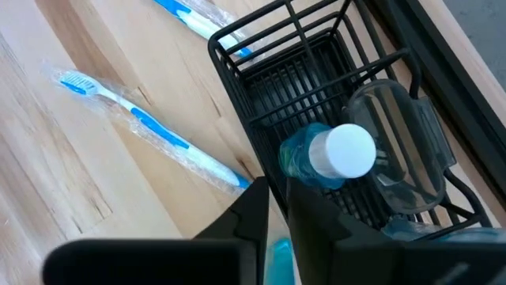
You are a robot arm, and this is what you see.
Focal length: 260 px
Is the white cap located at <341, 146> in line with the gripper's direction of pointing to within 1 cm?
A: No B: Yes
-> A: No
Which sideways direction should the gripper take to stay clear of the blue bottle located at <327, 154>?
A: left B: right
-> A: left
